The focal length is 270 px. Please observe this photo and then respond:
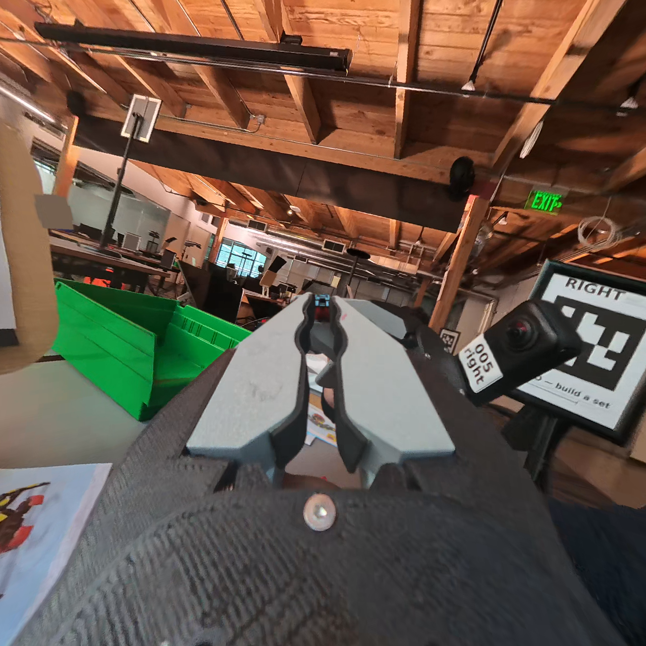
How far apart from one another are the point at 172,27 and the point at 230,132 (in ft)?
4.814

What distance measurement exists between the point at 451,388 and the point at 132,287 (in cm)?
357.1

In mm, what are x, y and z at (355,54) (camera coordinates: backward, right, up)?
(-2757, 327, 2732)

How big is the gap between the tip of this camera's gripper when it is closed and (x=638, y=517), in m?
0.380

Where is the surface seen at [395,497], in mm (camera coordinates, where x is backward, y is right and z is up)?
(-52, 14, -33)

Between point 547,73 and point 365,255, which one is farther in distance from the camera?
point 365,255

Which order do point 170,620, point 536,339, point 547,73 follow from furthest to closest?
point 547,73
point 536,339
point 170,620

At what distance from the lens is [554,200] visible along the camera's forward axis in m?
3.207

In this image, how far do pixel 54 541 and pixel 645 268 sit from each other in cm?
659.5

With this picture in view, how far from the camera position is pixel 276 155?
165.70 inches

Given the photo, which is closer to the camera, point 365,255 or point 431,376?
point 431,376

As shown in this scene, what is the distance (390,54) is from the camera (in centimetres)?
263.4

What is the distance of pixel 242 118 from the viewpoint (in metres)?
4.167

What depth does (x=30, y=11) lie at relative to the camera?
3445 millimetres

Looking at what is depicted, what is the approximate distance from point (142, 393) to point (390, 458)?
316mm

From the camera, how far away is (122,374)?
314 millimetres

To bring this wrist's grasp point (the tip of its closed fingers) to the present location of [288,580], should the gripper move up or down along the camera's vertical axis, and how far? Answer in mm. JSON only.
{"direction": "down", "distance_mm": 55}

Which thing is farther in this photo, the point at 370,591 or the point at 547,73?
the point at 547,73

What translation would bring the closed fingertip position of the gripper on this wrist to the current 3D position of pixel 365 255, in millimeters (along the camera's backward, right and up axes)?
(-4272, 695, 1081)

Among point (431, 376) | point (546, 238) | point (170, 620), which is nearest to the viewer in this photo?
point (170, 620)

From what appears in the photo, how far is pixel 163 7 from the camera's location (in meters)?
2.736

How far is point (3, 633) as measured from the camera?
11.8 cm

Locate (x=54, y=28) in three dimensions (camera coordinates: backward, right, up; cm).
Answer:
(-316.7, -314.0, 343.8)

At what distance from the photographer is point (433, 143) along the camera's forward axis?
11.849 feet

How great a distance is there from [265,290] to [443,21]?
10.271 ft

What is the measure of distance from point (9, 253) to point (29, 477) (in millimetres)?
191

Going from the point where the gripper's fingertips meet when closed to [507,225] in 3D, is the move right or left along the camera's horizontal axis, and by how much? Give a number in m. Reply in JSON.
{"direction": "right", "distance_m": 3.067}
